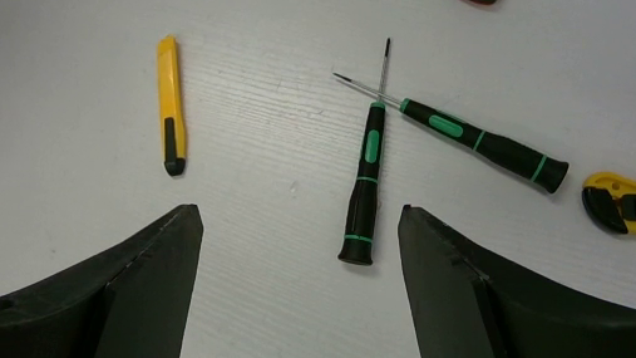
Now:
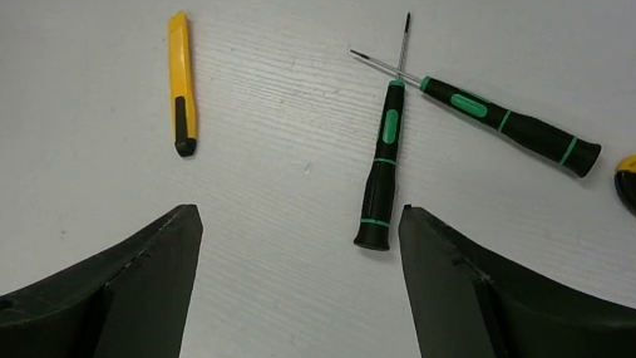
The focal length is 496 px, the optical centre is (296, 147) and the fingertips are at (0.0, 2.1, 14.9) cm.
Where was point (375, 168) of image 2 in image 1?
[358, 186]
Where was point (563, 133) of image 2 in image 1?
[534, 152]
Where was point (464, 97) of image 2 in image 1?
[441, 118]
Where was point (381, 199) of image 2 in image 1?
[364, 215]
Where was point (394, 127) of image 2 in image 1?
[376, 147]
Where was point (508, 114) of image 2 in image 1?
[483, 134]
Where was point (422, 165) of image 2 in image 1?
[402, 182]
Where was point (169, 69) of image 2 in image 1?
[159, 91]
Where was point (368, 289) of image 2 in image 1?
[352, 303]
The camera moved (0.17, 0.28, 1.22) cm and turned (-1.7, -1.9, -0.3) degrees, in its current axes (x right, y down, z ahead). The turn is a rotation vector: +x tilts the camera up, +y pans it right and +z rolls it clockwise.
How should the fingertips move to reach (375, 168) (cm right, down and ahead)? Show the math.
Match in image 1: (358, 186)
Lens distortion: small
Corrected for the turn = (358, 186) rotated by (1.7, 1.9, 0.3) degrees = (374, 172)
Shift in y = 172 - 168 = 4 px, too small to triangulate
Depth by eye ~ 27.1 cm
Right of the camera = (x - centre x) * depth / focal length = (375 - 296) * 27.1 / 496 = 4.3 cm
Down from the camera = (y - centre y) * depth / focal length = (168 - 147) * 27.1 / 496 = 1.1 cm
From the fingertips = (right, down, depth) - fingertips = (4.3, 1.1, 27.1) - (0.0, 2.1, 14.9) = (4.3, -1.0, 12.2) cm
Between the fingers? no
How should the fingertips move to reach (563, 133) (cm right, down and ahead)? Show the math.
Match in image 1: (534, 152)
Lens distortion: small
Corrected for the turn = (534, 152) rotated by (1.7, 1.9, 0.3) degrees = (555, 139)
Shift in x = 555 - 563 = -8 px, too small to triangulate
Depth by eye ~ 25.0 cm
Right of the camera = (x - centre x) * depth / focal length = (563 - 296) * 25.0 / 496 = 13.5 cm
Down from the camera = (y - centre y) * depth / focal length = (133 - 147) * 25.0 / 496 = -0.7 cm
From the fingertips = (right, down, depth) - fingertips = (13.5, -0.7, 25.0) - (0.0, 2.1, 14.9) = (13.5, -2.8, 10.1) cm
Between the fingers? no
